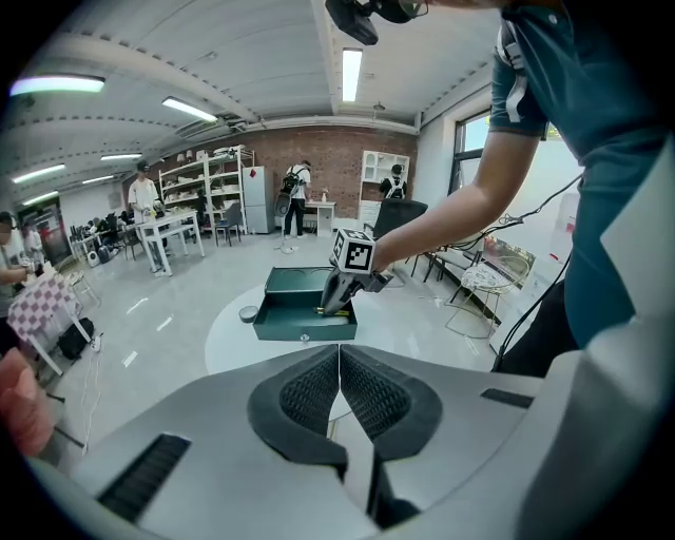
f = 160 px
farther target (the spot at (317, 323), the spot at (295, 242)) = the spot at (295, 242)
point-to-point distance the spot at (194, 238)–the spot at (317, 323) = 4.63 m
closest between the spot at (268, 132) and the spot at (227, 271) = the spot at (227, 271)
sensor-to-spot at (309, 198) distance = 4.04 m
